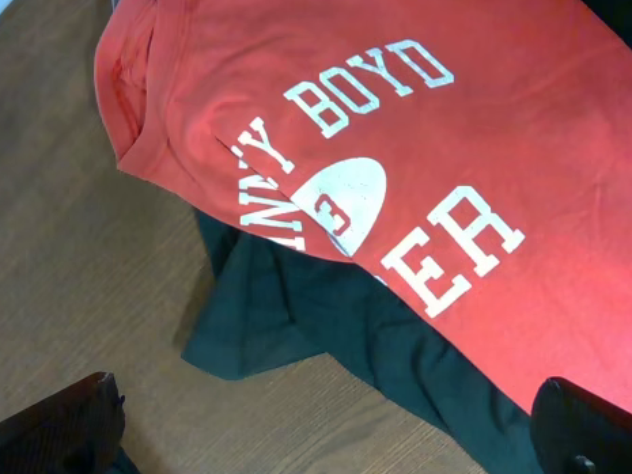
Taking depth into account, the spot at column 252, row 349 and the spot at column 310, row 131 are 0.155 meters apart.
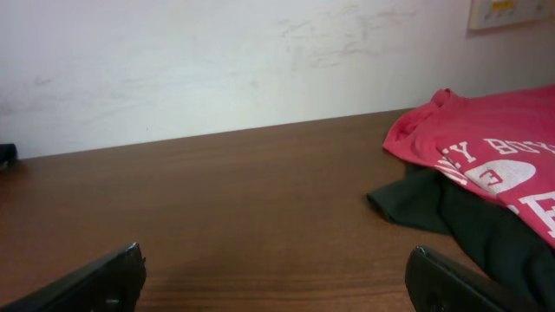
Taking depth into account, the spot at column 133, row 14 and the spot at column 29, row 171 are 0.443 meters apart.
